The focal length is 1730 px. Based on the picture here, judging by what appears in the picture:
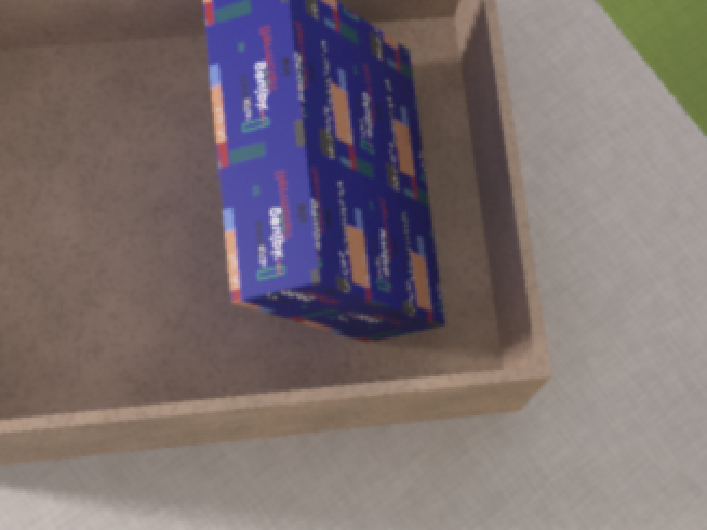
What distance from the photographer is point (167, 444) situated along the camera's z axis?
114.9 centimetres

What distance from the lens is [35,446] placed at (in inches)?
43.20

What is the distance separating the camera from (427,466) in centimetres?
117.2

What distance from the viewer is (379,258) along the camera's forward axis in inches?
42.83

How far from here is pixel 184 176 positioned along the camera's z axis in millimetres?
1209

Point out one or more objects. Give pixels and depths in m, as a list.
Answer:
- box (318, 163): 1.037 m

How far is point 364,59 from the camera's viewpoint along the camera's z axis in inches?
44.67

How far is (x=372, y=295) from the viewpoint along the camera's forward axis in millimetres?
1067

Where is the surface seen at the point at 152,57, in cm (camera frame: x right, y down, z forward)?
(-14.3, -14.8, 122.9)

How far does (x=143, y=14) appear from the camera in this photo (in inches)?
46.80
